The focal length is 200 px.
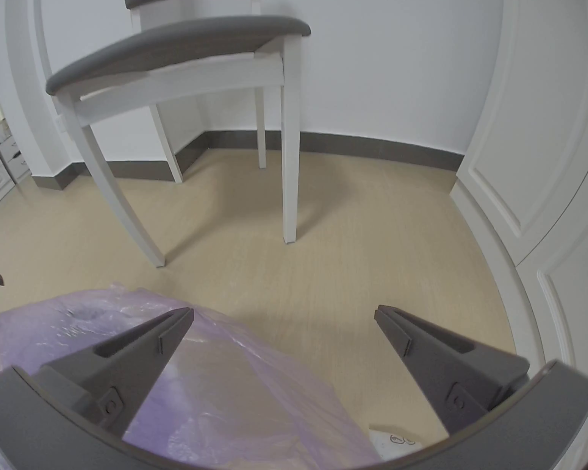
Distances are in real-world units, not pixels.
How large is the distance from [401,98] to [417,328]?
0.830 m

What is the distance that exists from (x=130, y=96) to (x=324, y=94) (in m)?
0.661

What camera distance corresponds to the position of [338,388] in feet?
0.942

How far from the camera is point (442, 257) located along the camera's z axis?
1.503 ft

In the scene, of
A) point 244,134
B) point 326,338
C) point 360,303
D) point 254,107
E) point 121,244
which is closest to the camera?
point 326,338

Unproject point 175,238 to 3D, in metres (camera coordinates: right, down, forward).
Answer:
(-0.321, 0.016, 0.483)

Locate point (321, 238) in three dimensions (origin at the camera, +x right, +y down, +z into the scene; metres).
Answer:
(0.070, 0.010, 0.500)

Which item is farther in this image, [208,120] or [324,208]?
[208,120]

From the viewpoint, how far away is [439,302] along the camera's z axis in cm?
38.0

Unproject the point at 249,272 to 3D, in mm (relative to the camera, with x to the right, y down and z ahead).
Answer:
(-98, 85, 431)

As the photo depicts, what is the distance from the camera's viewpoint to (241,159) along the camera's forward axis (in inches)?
29.97

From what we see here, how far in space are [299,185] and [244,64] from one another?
463 millimetres

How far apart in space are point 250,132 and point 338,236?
58.8 centimetres

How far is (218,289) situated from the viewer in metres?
0.401

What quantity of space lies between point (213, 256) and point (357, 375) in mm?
393

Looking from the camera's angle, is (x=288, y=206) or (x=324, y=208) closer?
(x=288, y=206)

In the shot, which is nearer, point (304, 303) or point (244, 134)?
point (304, 303)

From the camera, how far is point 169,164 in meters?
0.586

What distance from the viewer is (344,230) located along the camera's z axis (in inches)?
20.48

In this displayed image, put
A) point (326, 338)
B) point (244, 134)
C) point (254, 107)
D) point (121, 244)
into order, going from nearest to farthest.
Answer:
point (326, 338) < point (121, 244) < point (254, 107) < point (244, 134)

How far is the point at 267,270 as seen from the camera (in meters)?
0.437

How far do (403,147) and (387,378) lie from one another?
0.811m

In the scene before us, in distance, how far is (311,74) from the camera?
1.870ft
